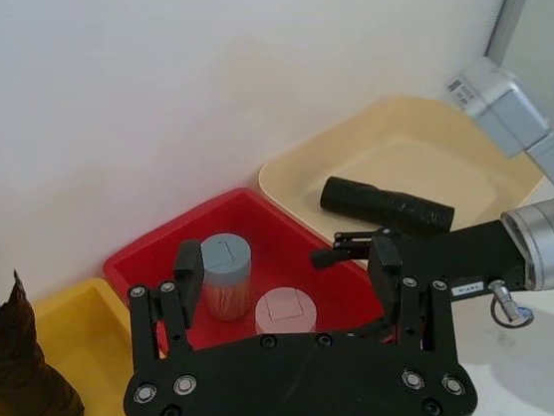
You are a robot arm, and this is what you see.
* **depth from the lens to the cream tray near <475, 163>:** 626 millimetres
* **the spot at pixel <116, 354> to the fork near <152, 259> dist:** not in frame
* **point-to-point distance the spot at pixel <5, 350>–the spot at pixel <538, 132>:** 319 millimetres
